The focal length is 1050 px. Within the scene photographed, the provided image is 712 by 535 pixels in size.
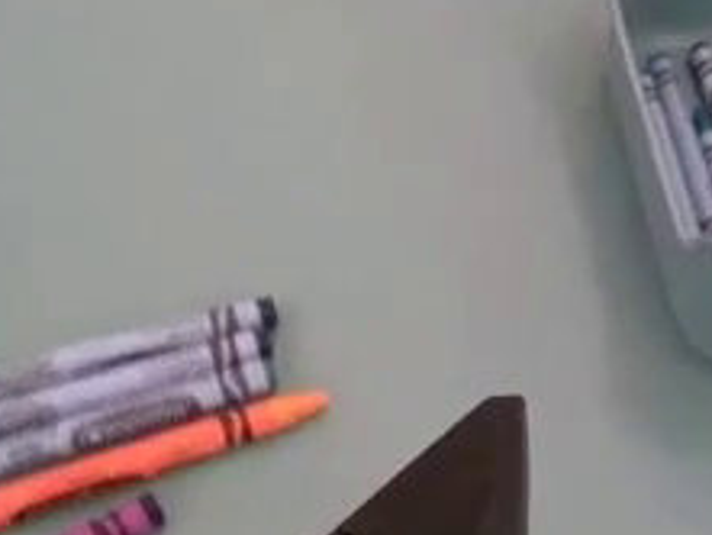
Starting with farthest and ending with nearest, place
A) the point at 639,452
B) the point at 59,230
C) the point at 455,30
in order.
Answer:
the point at 455,30 → the point at 59,230 → the point at 639,452

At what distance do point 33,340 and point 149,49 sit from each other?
10.2 cm

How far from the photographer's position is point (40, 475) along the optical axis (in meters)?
0.26

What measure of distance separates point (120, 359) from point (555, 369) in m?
0.11

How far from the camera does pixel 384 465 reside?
0.27 meters

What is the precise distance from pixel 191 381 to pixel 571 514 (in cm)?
9.8

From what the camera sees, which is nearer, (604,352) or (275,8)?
(604,352)

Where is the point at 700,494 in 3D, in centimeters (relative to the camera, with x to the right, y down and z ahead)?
(8.9, 5.9, 26.0)

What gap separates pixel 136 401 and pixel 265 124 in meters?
0.10

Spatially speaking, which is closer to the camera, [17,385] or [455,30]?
[17,385]

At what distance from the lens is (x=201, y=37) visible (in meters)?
0.34

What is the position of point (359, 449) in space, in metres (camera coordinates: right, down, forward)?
(0.002, 0.045, 0.267)

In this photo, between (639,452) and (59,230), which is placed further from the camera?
(59,230)

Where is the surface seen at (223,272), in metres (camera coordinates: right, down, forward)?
(-0.033, 0.001, 0.295)

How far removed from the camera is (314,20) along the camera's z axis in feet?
1.15

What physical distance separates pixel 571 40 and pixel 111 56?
0.472ft

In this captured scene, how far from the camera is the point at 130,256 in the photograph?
0.30m

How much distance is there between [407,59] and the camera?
34.3 centimetres

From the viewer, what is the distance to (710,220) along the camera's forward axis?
0.30m

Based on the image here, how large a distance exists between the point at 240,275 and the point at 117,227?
3.5cm

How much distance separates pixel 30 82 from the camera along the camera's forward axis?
33.0 centimetres

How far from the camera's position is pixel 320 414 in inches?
10.72

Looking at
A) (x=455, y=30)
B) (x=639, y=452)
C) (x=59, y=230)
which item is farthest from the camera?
(x=455, y=30)
